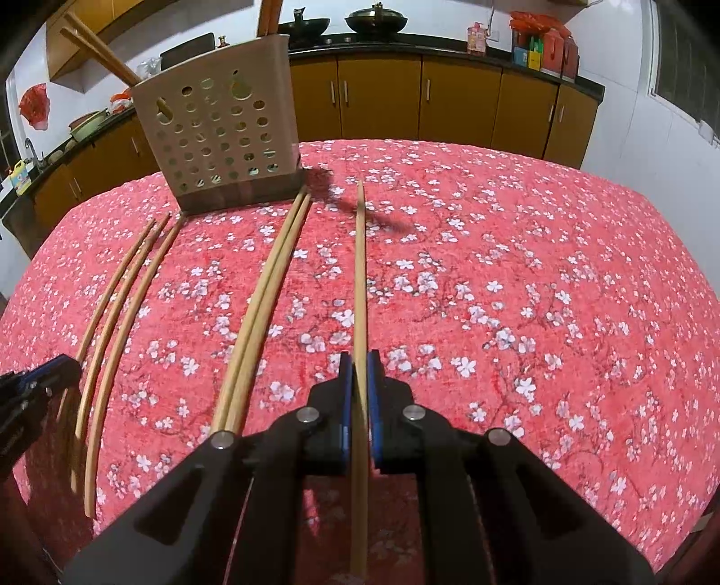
So how far is the single chopstick at <360, 269> from point <333, 92>?
Options: 1248 mm | 2674 mm
1248 mm
Depth reading at point <523, 406>?
Options: 112 mm | 186 mm
112 mm
Range to point <333, 92>?
Options: 1022 mm | 1926 mm
1022 mm
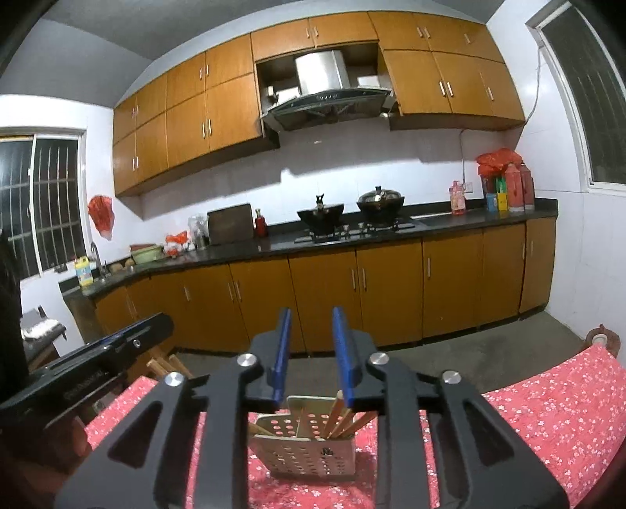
So how far is the wooden stool at <164, 364> from point <319, 379>?
Options: 677 mm | 1313 mm | 349 mm
1313 mm
Depth reading at point <111, 257>?
Options: 922 mm | 1655 mm
1655 mm
Range to the wooden stool at <164, 364>?
Options: 304 mm | 179 mm
179 mm
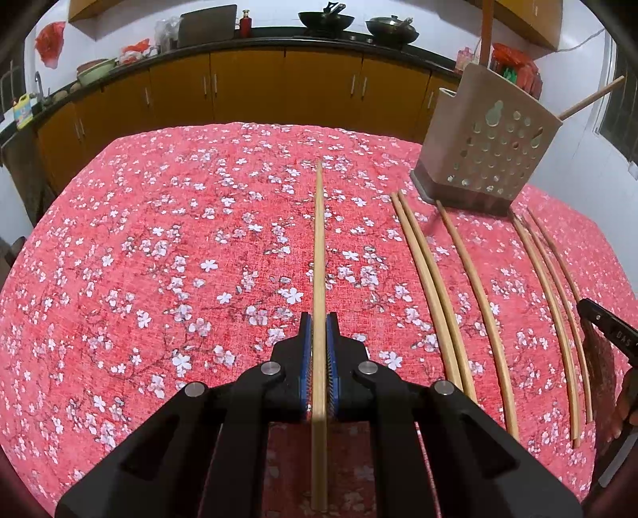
So how far is the bench at <120, 259> from point <363, 240>?
Options: 184 mm | 282 mm
184 mm
Depth reading at the perforated holder at <486, 147>?
Options: 69 mm | 167 mm | 108 mm
167 mm
Range to the bench at <120, 259>?
Options: 598 mm | 289 mm | 67 mm | 140 mm
140 mm
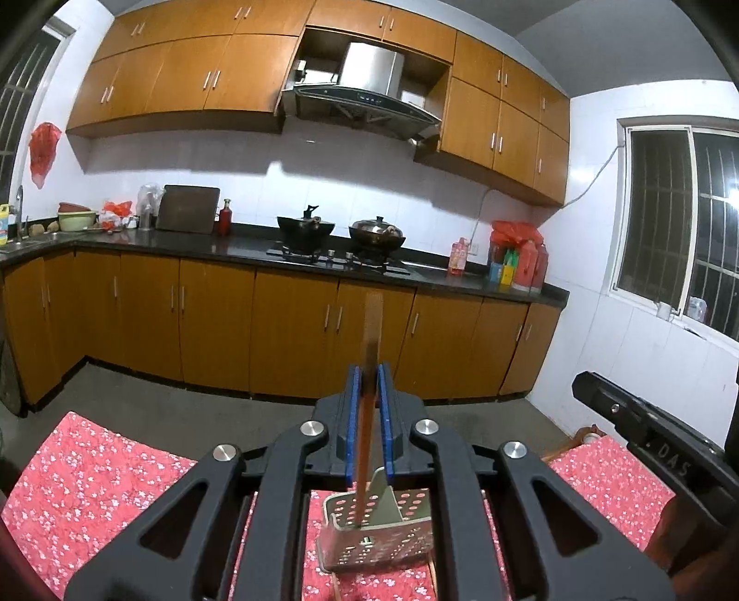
So how far is point <390, 79> from the perforated metal utensil holder at <377, 541>?
Options: 4074 mm | 849 mm | 1860 mm | 388 mm
1860 mm
Depth reading at point <204, 273>?
Options: 10222 mm | 4920 mm | 1139 mm | 2368 mm
1139 mm
Range to point <390, 79>?
Options: 642 mm | 1291 mm
1291 mm
